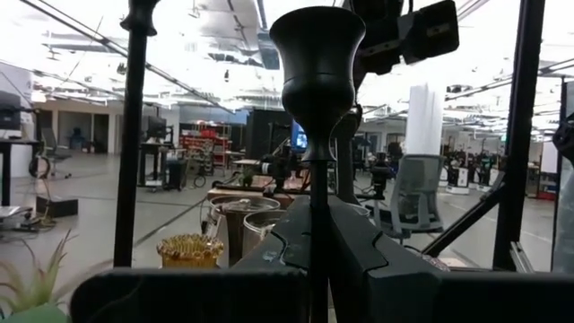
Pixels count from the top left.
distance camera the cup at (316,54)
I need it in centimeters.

9.2

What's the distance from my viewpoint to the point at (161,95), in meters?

5.441

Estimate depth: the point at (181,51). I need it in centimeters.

522.1

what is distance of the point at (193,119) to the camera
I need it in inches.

220.4

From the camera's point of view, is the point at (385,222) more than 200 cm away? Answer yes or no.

yes

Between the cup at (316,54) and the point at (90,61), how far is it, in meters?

5.951

